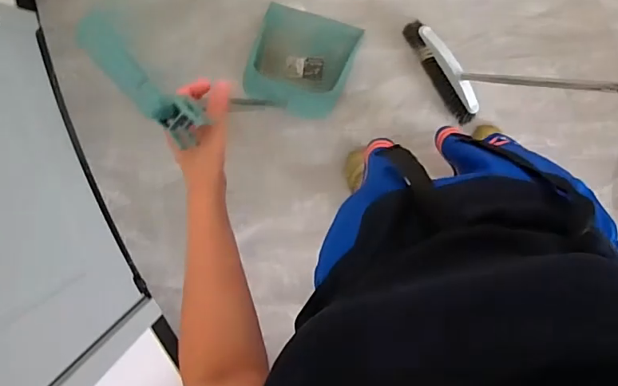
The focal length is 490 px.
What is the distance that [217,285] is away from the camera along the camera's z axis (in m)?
0.44

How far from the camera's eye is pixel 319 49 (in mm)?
1269

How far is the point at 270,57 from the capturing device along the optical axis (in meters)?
1.30

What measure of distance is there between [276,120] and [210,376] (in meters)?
1.02

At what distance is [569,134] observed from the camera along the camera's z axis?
1273mm

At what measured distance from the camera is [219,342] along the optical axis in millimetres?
425

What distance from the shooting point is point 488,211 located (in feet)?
1.22

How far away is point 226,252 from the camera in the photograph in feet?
1.54

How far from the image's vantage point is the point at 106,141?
138.4 centimetres

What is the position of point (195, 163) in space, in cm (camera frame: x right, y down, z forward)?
(-11.4, -2.6, 48.0)

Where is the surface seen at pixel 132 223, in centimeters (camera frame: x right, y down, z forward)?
(-54.1, 11.0, 143.4)

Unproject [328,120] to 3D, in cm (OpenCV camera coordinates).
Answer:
(5.5, -20.0, 133.4)

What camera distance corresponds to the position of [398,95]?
4.177ft
